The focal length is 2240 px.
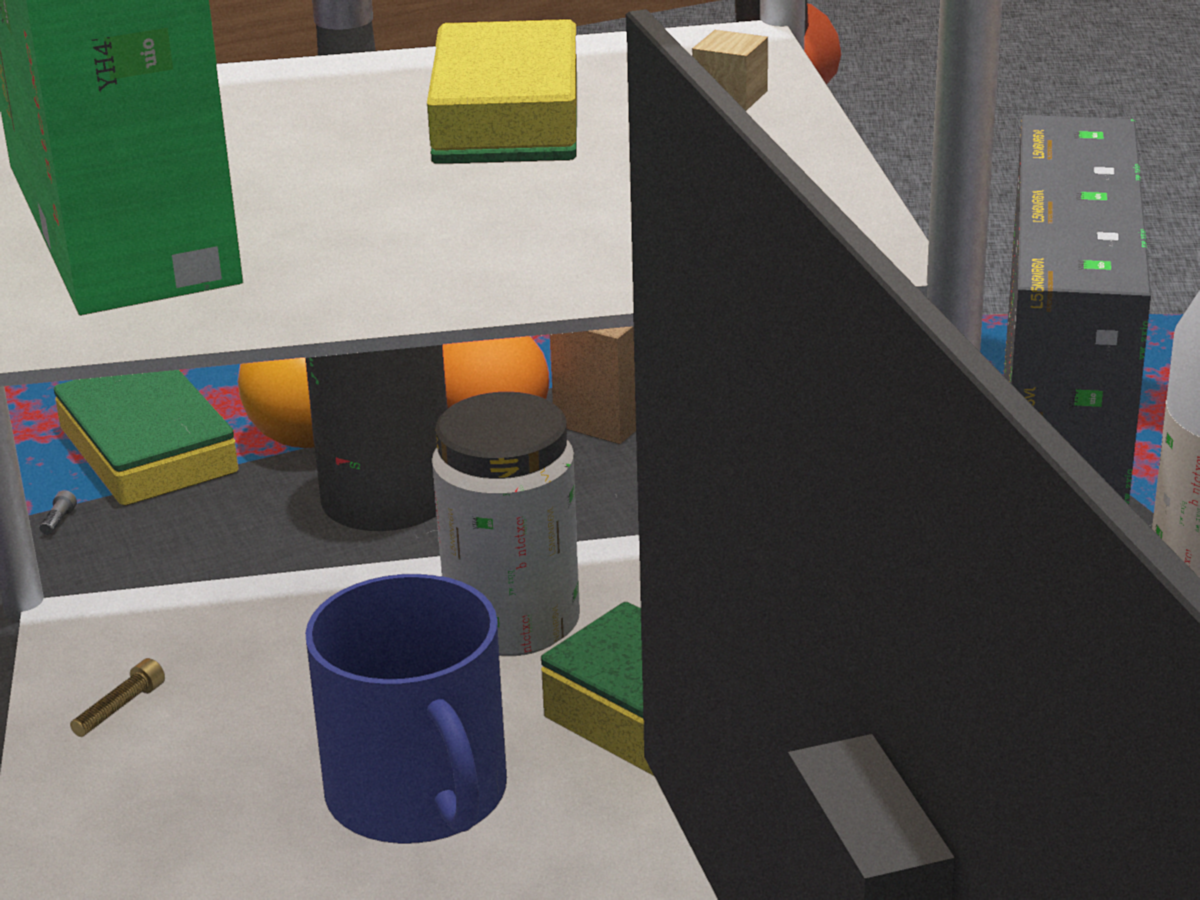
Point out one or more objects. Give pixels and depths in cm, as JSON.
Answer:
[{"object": "sponge", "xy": [503, 93], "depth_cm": 93.5}, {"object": "cube", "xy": [736, 63], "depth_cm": 97.8}]

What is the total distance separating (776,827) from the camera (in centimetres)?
73.9

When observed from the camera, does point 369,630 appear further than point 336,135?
Yes

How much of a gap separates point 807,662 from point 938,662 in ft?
0.35

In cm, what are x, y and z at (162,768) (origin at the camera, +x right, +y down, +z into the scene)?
(-20.7, 15.1, 106.1)

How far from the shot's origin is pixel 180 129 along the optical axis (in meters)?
0.81

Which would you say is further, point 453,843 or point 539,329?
point 453,843

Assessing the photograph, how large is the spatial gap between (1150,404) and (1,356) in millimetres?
769

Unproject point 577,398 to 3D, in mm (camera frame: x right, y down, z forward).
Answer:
(-13, -30, 1323)

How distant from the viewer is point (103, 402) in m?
1.33

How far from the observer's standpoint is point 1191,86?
3.73m

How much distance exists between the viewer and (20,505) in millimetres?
1153

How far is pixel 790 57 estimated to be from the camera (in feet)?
3.42

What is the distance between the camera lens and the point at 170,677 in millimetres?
1124

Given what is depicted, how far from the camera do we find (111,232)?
2.695 feet

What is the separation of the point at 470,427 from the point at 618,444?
244 mm

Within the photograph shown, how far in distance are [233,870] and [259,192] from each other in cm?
30.3

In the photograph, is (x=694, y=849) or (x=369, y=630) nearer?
(x=694, y=849)
